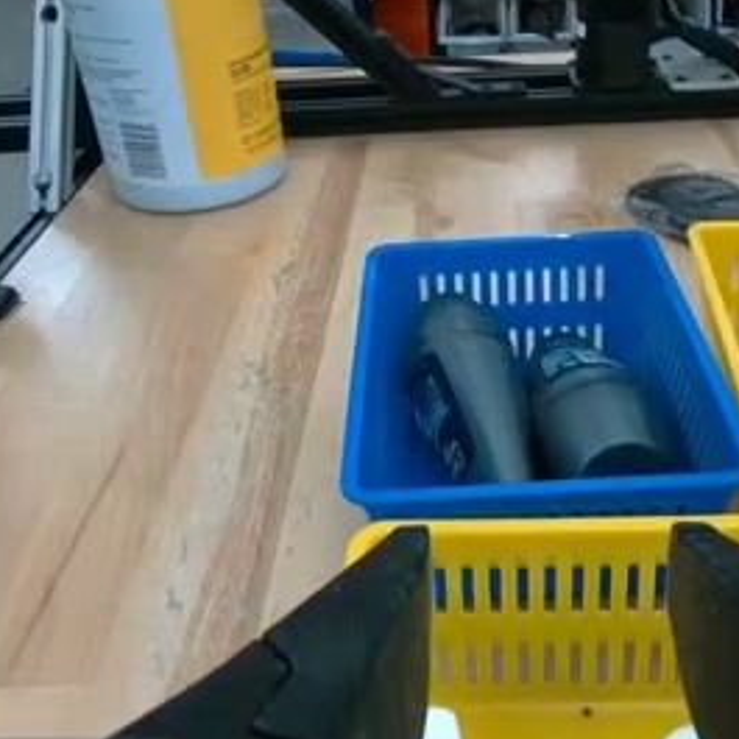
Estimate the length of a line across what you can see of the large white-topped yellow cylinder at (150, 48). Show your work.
Actual span ≈ 10.4 cm
Edge pixels: (80, 63), (266, 26)
Apparent span = sqrt((266 - 80)^2 + (63 - 26)^2) = 190 px
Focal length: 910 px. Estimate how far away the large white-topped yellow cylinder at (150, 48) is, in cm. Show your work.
Distance = focal length * actual span / apparent span = 910 * 10.4 / 190 = 49.8 cm
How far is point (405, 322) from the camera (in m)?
0.344
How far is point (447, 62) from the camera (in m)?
0.760
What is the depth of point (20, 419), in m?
0.372
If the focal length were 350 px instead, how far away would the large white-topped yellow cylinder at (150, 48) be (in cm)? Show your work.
Distance = focal length * actual span / apparent span = 350 * 10.4 / 190 = 19.2 cm
